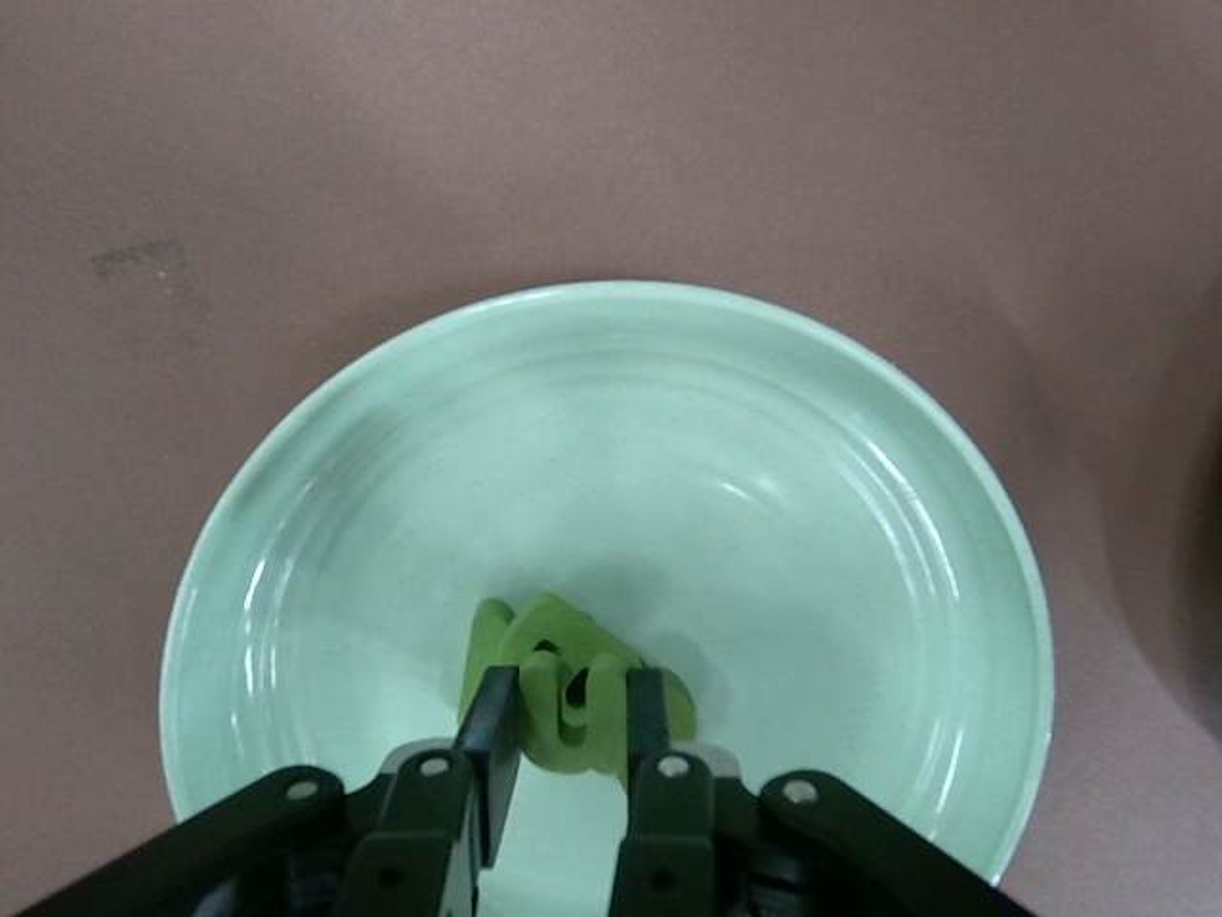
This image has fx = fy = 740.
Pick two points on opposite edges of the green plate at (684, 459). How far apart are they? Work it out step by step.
Real size ≈ 17.7 cm
Edge pixels: (203, 531), (1044, 599)
Apparent size = sqrt((1044 - 203)^2 + (599 - 531)^2) = 844 px
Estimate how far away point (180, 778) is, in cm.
15.6
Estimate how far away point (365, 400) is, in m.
0.15
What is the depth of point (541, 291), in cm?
14.0
